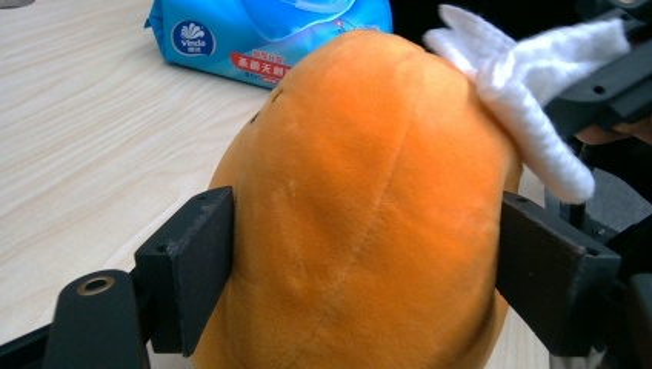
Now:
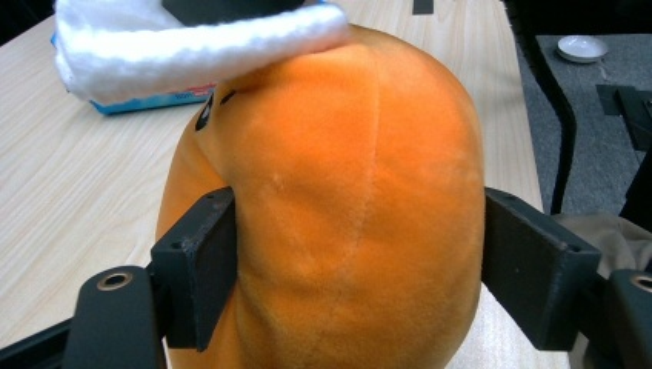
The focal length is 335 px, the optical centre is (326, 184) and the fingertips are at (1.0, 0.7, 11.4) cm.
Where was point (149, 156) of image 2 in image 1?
[205, 118]
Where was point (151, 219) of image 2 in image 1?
[199, 179]
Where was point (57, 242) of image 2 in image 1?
[96, 166]
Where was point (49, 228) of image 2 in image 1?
[89, 150]
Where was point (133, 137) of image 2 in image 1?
[190, 94]
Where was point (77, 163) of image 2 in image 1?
[129, 97]
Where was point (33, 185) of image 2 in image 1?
[78, 101]
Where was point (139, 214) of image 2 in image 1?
[185, 170]
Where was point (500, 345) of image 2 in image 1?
out of view
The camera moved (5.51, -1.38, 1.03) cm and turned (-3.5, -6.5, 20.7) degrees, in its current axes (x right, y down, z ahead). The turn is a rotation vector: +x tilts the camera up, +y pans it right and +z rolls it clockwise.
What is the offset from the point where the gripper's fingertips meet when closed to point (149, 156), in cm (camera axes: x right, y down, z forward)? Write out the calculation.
Match in image 1: (205, 118)
Lens distortion: small
Corrected for the turn = (205, 118) rotated by (3.5, 6.5, -20.7) degrees = (226, 139)
Disparity in x = 226 - 149 = 77 px
Pixels from centre = 226 - 326 = -100 px
Depth = (focal length * move right - pixels from centre * move ahead) / disparity = (335 * 5.51 - (-100) * 1.03) / 77 = (1845.85 - (-103)) / 77 = 1948.85 / 77 = 25.3 cm
Right of the camera = (x - centre x) * depth / focal length = (149 - 326) * 25.3 / 335 = -13.4 cm
Down from the camera = (y - centre y) * depth / focal length = (156 - 184) * 25.3 / 335 = -2.1 cm
Offset = (right, down, depth) - fingertips = (-13.4, -2.1, 25.3) - (1.0, 0.7, 11.4) = (-14.4, -2.8, 13.9) cm
Would the fingertips close on that exact spot? no
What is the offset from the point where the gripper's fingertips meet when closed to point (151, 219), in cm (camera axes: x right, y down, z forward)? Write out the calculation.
Match in image 1: (199, 179)
Lens distortion: small
Corrected for the turn = (199, 179) rotated by (3.5, 6.5, -20.7) degrees = (243, 196)
Disparity in x = 243 - 151 = 92 px
Pixels from centre = 243 - 326 = -83 px
Depth = (focal length * move right - pixels from centre * move ahead) / disparity = (335 * 5.51 - (-83) * 1.03) / 92 = (1845.85 - (-85.49)) / 92 = 1931.34 / 92 = 21.0 cm
Right of the camera = (x - centre x) * depth / focal length = (151 - 326) * 21.0 / 335 = -11.0 cm
Down from the camera = (y - centre y) * depth / focal length = (219 - 184) * 21.0 / 335 = 2.2 cm
Offset = (right, down, depth) - fingertips = (-11.0, 2.2, 21.0) - (1.0, 0.7, 11.4) = (-12.0, 1.5, 9.6) cm
Would the fingertips close on that exact spot? no
